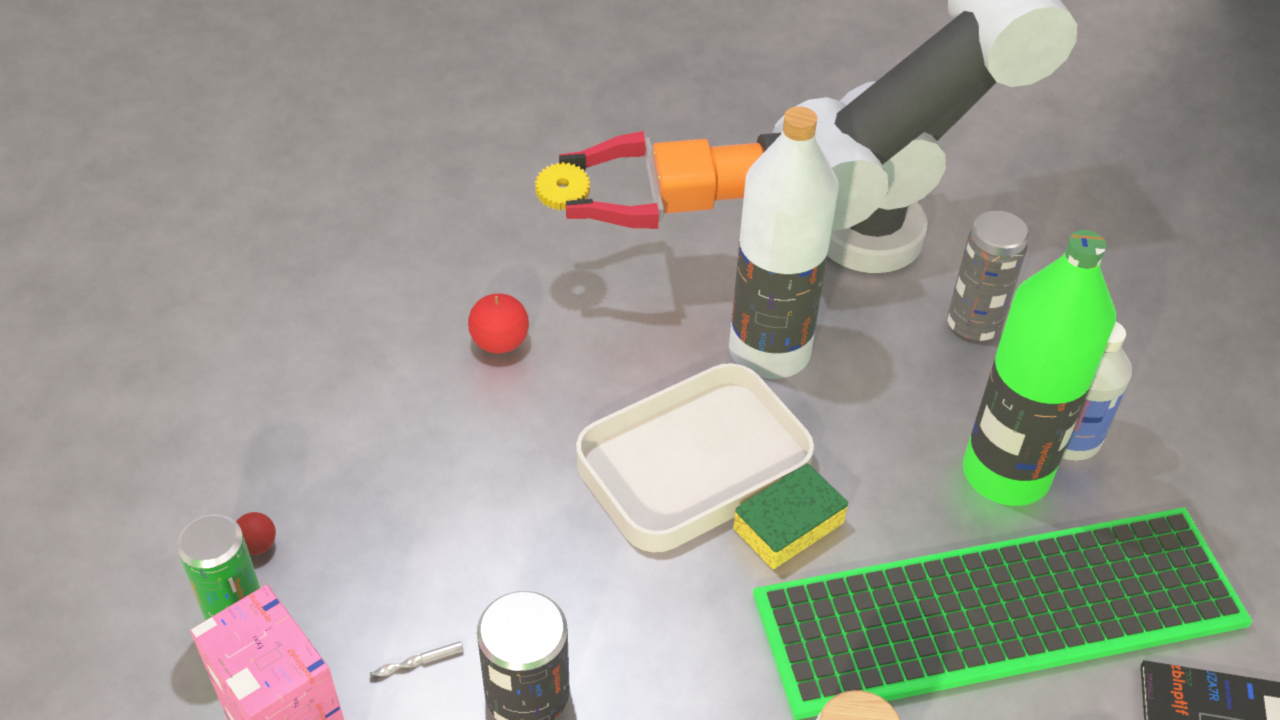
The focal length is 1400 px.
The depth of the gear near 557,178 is 1.4m.
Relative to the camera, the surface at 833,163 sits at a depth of 1.4m.
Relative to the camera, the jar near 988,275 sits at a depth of 1.4m.
